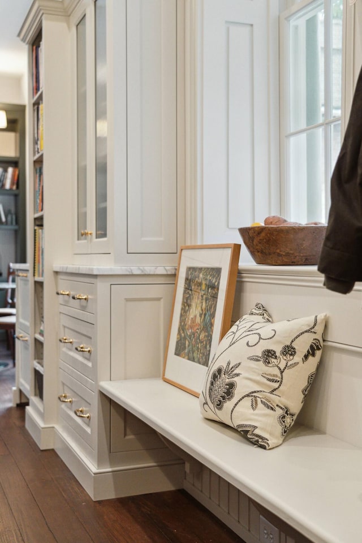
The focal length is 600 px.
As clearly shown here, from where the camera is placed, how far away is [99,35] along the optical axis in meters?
2.78

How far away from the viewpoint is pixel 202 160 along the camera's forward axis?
2.57 m

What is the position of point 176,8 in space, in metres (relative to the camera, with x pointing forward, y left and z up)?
(2.64, 0.02, 1.16)

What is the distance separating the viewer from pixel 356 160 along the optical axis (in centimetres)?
109

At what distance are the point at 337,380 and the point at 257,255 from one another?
62 cm

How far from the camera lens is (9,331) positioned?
604 cm

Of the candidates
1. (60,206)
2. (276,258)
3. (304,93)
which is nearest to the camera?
(276,258)

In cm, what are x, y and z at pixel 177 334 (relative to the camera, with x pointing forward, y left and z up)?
(250, 1, -26)

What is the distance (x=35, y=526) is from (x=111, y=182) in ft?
4.59

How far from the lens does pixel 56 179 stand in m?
3.24

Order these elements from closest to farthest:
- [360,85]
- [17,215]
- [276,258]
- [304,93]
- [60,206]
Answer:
[360,85] < [276,258] < [304,93] < [60,206] < [17,215]

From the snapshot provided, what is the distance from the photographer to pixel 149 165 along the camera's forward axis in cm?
263

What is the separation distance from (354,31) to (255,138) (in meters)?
0.81

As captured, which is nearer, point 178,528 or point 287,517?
point 287,517

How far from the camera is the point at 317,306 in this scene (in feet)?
5.77

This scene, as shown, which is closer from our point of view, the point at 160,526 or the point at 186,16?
the point at 160,526

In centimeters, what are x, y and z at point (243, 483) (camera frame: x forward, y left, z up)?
(136, -14, -48)

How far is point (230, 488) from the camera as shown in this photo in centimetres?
220

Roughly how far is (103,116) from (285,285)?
51.2 inches

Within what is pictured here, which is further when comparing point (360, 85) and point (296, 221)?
point (296, 221)

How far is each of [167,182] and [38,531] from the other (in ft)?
4.90

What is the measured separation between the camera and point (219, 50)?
8.46 ft

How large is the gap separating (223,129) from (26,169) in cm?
452
